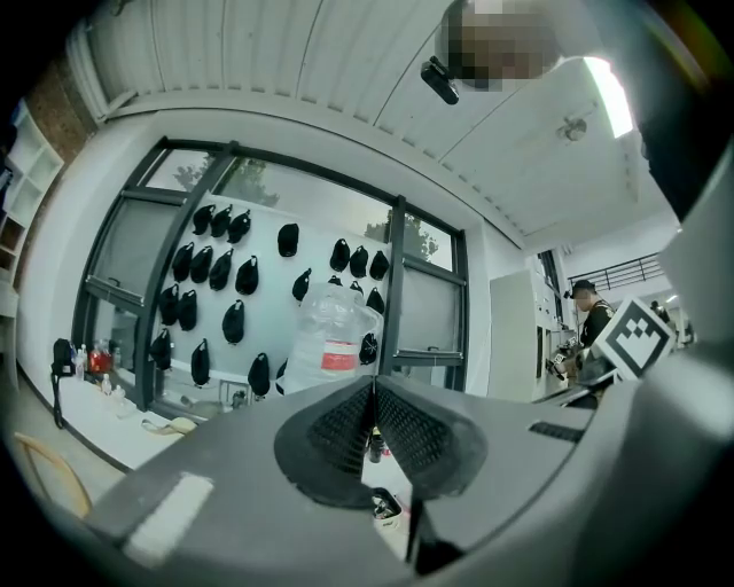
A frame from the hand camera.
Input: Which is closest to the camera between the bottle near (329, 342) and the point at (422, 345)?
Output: bottle near (329, 342)
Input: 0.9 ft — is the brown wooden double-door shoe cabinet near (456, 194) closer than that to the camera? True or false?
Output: no brown wooden double-door shoe cabinet visible
